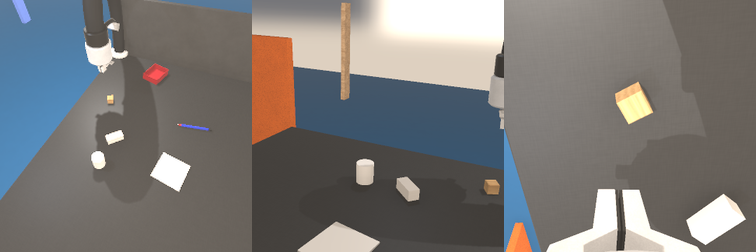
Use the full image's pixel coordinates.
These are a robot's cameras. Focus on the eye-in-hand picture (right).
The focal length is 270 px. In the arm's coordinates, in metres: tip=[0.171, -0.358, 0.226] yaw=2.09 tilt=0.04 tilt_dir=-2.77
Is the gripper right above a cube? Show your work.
Cube: at (633, 103)
Spot straight below the gripper: (608, 92)
Offset right in the image: about 0.021 m
Offset up in the image: about 0.000 m
Image right, in the arm's axes = (cos(yaw), sin(yaw)) = (cos(2.09), sin(2.09)) = (-0.496, 0.868)
Image up, in the arm's axes = (-sin(yaw), cos(yaw)) = (-0.868, -0.496)
Move = offset right * image right + offset up * image up = 0.021 * (-0.496, 0.868) + 0.000 * (-0.868, -0.496) = (-0.010, 0.018) m
New position = tip + move = (0.171, -0.358) + (-0.010, 0.018) = (0.161, -0.340) m
Distance to move = sqrt((-0.010)^2 + 0.018^2) = 0.021 m
Lined up (within 0.02 m)? 0.021 >= 0.02, so no
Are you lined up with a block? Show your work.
Block: at (715, 219)
Spot straight below the gripper: (608, 92)
Offset right in the image: about 0.127 m
Offset up in the image: about -0.149 m
Image right, in the arm's axes = (cos(yaw), sin(yaw)) = (cos(2.09), sin(2.09)) = (-0.496, 0.868)
Image up, in the arm's axes = (-sin(yaw), cos(yaw)) = (-0.868, -0.496)
Move = offset right * image right + offset up * image up = 0.127 * (-0.496, 0.868) + (-0.149) * (-0.868, -0.496) = (0.066, 0.184) m
New position = tip + move = (0.171, -0.358) + (0.066, 0.184) = (0.237, -0.174) m
Distance to move = sqrt(0.066^2 + 0.184^2) = 0.195 m
Lined up (within 0.02 m)? 0.195 >= 0.02, so no
